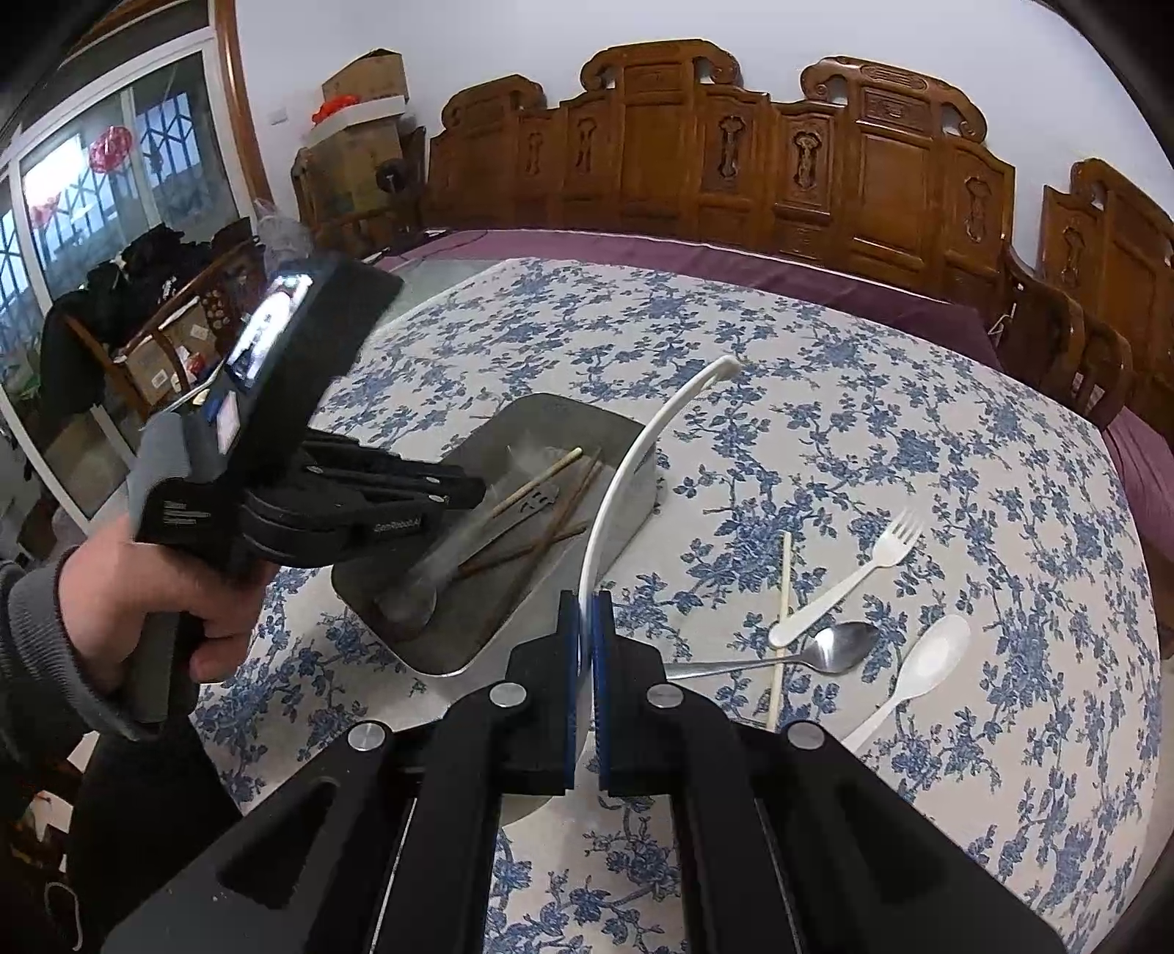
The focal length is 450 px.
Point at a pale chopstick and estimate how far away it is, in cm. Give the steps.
Position in the image: (560, 465)
Edge pixels: (486, 518), (581, 450)
Size in the image = √((581 − 486)² + (518 − 450)²) = 117 px
Real size ≈ 9.3 cm
Depth = focal length × real size ÷ size in the image = 450 × 9.3 ÷ 117 = 35.8 cm
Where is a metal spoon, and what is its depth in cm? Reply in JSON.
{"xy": [837, 647], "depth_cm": 21.4}
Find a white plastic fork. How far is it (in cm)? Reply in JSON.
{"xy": [907, 528], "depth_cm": 27.7}
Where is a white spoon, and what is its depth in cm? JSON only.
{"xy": [939, 650], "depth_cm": 20.5}
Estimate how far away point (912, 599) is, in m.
0.239
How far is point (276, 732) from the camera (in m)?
0.217
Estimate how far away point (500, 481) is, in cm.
35.3
